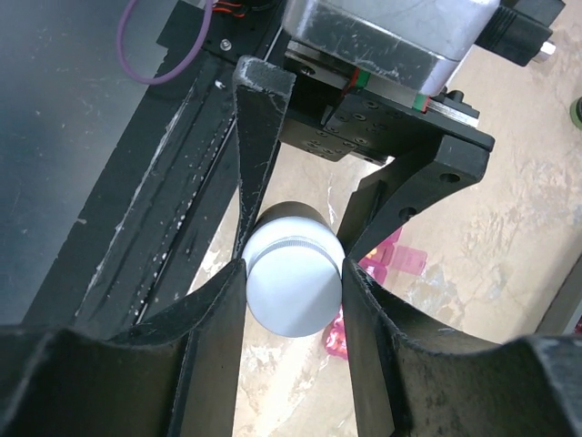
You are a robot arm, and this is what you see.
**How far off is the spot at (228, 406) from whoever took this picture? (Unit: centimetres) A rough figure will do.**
11

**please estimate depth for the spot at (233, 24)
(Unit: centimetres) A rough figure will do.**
45

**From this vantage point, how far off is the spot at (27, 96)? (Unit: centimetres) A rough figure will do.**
42

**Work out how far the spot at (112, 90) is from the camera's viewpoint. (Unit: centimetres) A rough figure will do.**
43

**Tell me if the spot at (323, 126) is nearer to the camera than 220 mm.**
Yes.

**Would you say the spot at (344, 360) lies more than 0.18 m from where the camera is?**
Yes.

